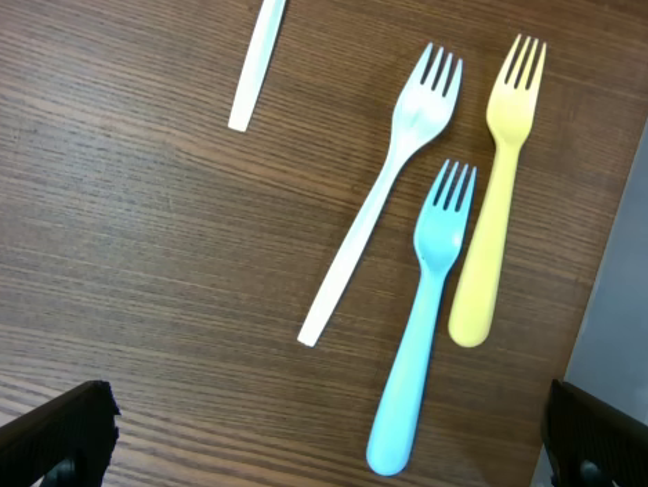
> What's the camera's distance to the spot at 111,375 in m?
0.214
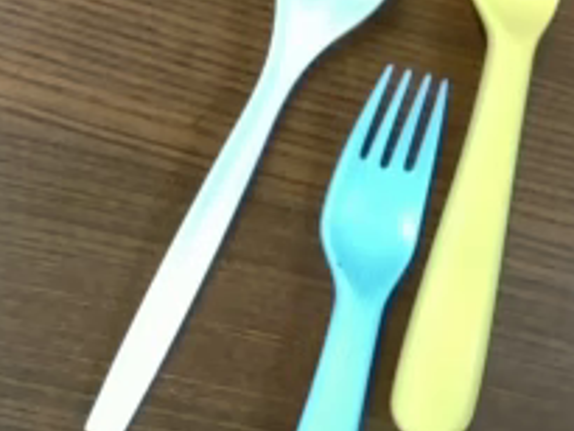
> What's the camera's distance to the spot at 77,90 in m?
0.220
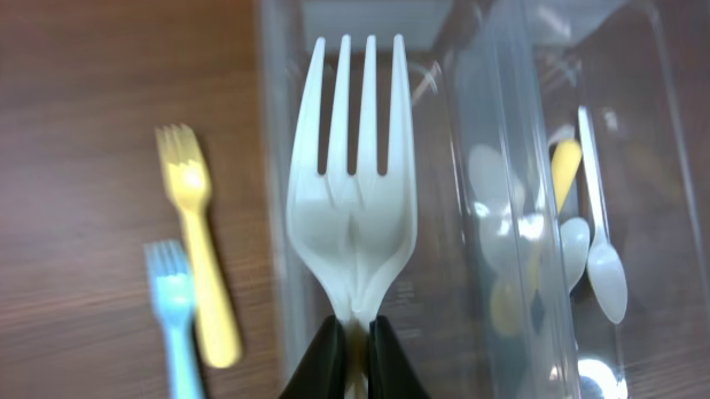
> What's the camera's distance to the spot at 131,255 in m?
0.247
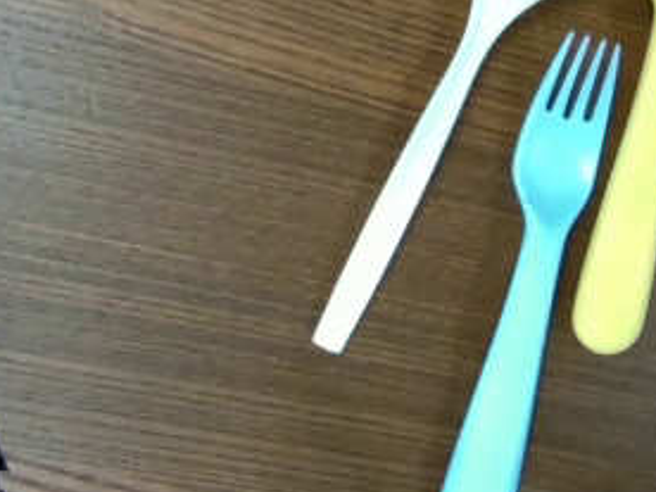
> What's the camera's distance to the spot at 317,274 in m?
0.226
